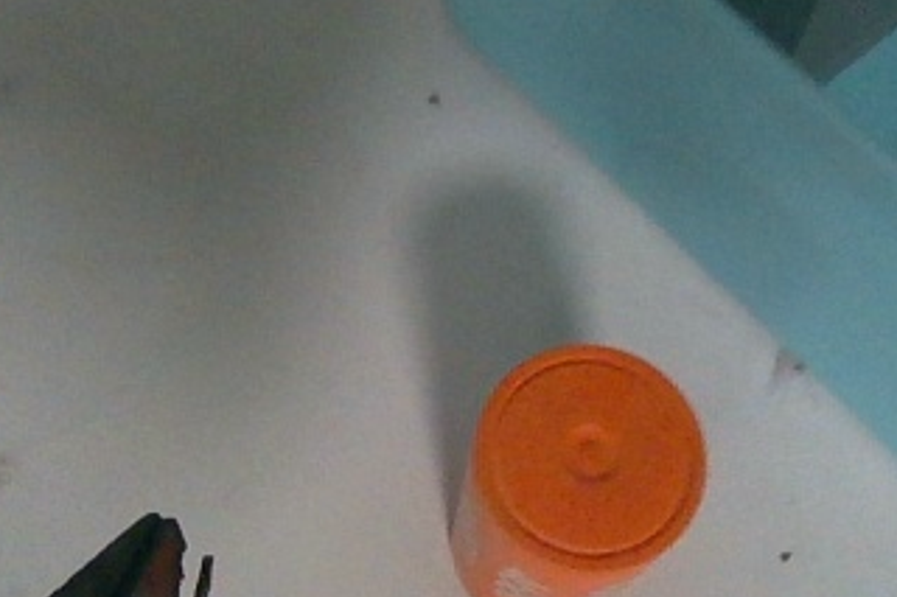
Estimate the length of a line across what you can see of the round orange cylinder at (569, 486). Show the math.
Physical size ≈ 4.2 cm
Edges: (488, 405), (648, 566)
Apparent size = √((648 − 488)² + (566 − 405)²) = 227 px
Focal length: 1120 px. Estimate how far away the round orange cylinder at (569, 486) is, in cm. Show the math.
Depth = focal length × physical size / apparent size = 1120 × 4.2 / 227 = 20.7 cm
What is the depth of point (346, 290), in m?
0.312
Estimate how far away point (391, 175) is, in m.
0.328
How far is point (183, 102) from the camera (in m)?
0.334
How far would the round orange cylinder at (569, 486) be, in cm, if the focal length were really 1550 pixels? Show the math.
Depth = focal length × physical size / apparent size = 1550 × 4.2 / 227 = 28.7 cm
